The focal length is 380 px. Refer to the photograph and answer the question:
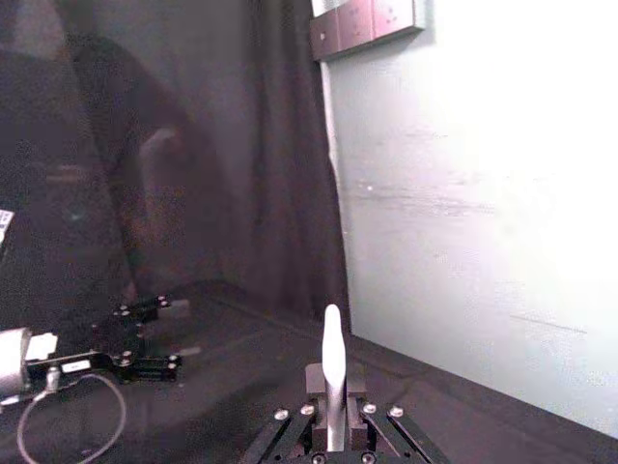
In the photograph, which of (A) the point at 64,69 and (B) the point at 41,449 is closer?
(B) the point at 41,449

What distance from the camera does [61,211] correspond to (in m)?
0.73

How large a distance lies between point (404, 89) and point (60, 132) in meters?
0.66

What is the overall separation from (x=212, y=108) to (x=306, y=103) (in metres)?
0.21

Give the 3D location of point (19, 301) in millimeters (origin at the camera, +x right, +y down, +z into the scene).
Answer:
(-551, 131, 719)

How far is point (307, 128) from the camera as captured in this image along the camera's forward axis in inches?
35.02

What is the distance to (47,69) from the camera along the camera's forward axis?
2.211 ft

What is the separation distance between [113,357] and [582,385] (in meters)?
0.72

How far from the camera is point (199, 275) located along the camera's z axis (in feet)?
2.95

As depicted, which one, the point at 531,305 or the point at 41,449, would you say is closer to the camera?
the point at 41,449

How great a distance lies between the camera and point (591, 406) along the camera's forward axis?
0.64 m

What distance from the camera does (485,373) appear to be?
0.76m

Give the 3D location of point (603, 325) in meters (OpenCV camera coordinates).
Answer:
(0.466, 0.146, 0.594)

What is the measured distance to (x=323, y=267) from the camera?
95.1 cm

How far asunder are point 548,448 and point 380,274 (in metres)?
0.58

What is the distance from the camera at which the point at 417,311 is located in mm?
854

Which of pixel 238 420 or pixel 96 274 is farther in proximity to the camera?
pixel 96 274

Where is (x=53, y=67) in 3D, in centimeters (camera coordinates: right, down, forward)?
(-45.8, -29.8, 67.7)

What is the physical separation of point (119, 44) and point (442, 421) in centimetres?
82.2

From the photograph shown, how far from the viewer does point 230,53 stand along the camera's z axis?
0.82m

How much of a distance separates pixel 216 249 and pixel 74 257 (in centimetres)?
29.1

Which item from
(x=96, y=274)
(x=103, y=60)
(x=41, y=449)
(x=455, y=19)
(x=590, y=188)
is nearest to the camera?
(x=41, y=449)

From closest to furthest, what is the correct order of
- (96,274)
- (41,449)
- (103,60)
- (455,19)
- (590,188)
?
(41,449)
(590,188)
(455,19)
(103,60)
(96,274)
